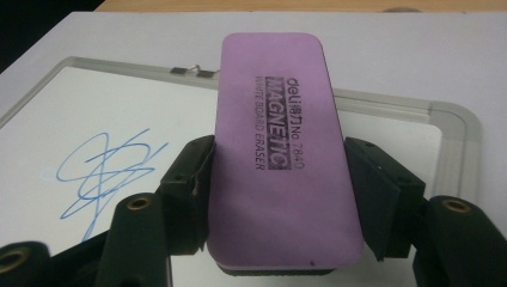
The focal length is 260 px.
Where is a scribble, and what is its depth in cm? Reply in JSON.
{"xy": [107, 177], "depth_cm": 20.8}
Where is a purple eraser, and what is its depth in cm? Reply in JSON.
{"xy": [286, 229], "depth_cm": 8.1}
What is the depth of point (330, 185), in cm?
8.7
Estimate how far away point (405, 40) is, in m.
0.209
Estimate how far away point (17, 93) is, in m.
0.361
